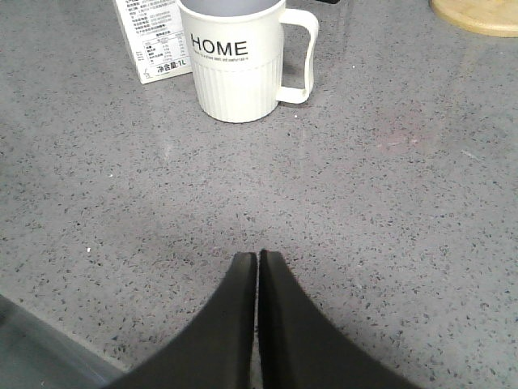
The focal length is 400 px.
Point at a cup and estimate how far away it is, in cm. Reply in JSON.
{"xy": [235, 36], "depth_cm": 28.1}
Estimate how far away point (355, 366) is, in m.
0.06
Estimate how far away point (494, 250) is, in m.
0.26
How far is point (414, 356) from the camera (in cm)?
21.4
